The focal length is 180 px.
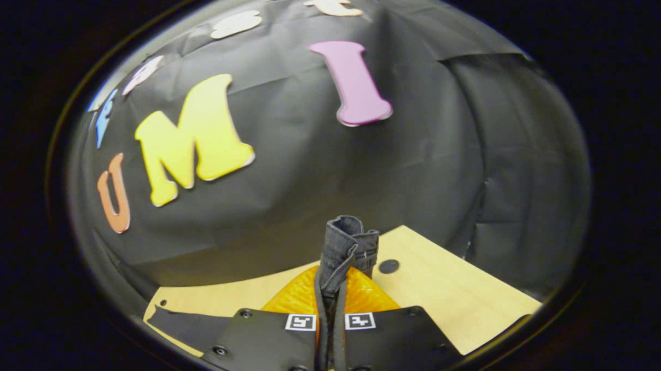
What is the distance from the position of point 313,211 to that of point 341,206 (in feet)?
0.29

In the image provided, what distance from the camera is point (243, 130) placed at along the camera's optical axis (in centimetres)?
40.7

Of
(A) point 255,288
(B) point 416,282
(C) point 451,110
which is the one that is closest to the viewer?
(B) point 416,282

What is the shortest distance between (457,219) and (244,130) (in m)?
0.90

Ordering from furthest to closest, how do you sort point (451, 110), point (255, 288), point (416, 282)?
point (451, 110)
point (255, 288)
point (416, 282)

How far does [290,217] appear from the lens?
0.50m

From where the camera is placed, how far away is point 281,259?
0.48 meters

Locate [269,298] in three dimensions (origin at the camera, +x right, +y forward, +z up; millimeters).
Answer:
(-139, 303, -291)

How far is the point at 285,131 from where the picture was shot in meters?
0.44

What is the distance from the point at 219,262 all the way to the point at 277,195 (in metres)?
0.35

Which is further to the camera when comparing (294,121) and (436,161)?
(436,161)

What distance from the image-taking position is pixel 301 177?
0.48 m

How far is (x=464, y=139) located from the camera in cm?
50.5

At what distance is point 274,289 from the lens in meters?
0.34

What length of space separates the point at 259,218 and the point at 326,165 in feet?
0.86

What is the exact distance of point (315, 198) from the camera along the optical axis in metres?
0.51

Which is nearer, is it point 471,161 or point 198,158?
point 198,158

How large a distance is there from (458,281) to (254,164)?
0.54 metres

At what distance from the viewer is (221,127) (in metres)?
0.38

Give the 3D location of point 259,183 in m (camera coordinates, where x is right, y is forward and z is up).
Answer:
(-0.189, 0.443, 0.008)

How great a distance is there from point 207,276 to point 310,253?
0.40 metres

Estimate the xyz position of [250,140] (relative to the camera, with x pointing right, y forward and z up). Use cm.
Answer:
(-21.0, 41.4, 13.6)

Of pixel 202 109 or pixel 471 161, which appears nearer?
pixel 202 109
